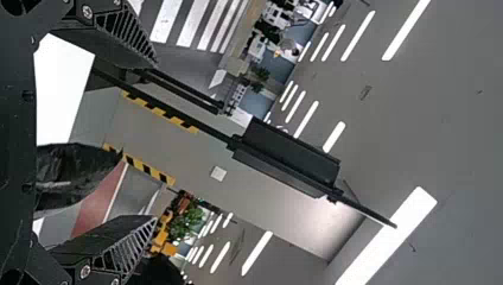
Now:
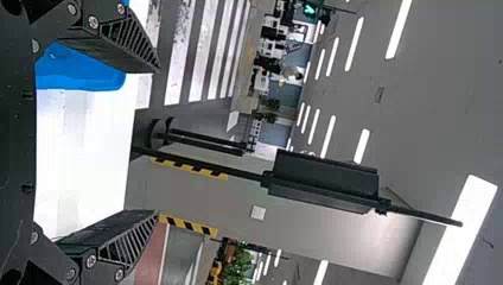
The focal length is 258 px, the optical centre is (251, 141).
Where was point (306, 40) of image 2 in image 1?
[313, 19]
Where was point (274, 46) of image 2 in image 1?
[280, 15]
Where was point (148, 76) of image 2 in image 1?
[138, 3]
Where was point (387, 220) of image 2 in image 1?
[335, 208]
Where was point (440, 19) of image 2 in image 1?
[444, 35]
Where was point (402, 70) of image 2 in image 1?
[393, 75]
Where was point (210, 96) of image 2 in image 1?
[200, 46]
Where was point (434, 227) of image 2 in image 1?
[373, 224]
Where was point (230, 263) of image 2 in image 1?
[181, 214]
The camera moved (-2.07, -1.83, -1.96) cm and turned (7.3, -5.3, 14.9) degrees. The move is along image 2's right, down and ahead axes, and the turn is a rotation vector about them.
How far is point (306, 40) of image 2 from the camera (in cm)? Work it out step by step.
Same point in image 1: (313, 19)
Lens distortion: small
Without the rotation = (313, 19) rotated by (-7.3, 5.3, -14.9) degrees = (306, 41)
Disparity in y = 41 - 40 = 1 px, too small to triangulate
Depth: about 1045.4 cm
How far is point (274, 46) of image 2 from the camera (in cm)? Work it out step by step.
Same point in image 1: (280, 15)
Lens distortion: small
Without the rotation = (280, 15) rotated by (-7.3, 5.3, -14.9) degrees = (274, 46)
Disparity in x = 274 - 274 = 0 px, too small to triangulate
Depth: about 896.4 cm
